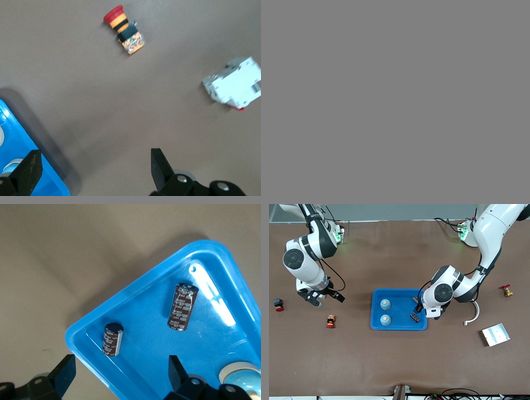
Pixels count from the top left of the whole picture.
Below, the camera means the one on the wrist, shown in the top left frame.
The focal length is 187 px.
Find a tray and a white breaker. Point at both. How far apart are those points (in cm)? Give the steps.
Tray: pixel (16, 131), depth ≈ 36.5 cm
White breaker: pixel (234, 84), depth ≈ 30.6 cm
Offset across the image ≈ 40.3 cm
Depth offset = 36.5 − 30.6 = 5.9 cm
Distance = √(offset across the image² + depth offset²) = √(40.3² + 5.9²) = 40.7 cm
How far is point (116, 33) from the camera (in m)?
0.334
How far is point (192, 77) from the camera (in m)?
0.342
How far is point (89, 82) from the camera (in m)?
0.348
